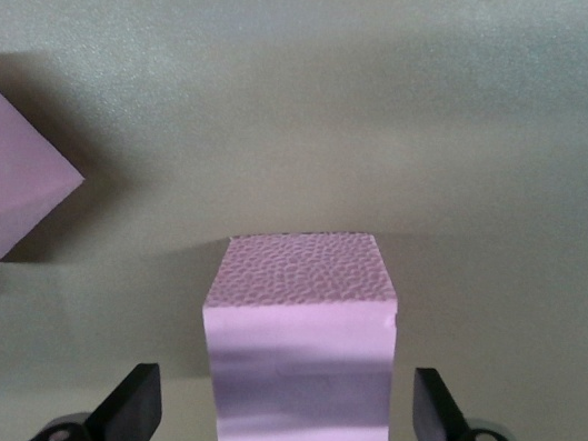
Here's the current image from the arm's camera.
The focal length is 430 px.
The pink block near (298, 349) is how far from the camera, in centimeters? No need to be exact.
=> 13 centimeters
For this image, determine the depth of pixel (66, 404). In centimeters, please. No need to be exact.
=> 22 centimeters
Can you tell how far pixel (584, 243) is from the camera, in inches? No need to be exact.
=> 7 inches
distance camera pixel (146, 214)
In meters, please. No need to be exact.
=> 0.19 meters
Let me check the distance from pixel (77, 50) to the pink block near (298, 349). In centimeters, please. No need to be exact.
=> 14 centimeters
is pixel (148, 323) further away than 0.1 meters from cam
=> Yes
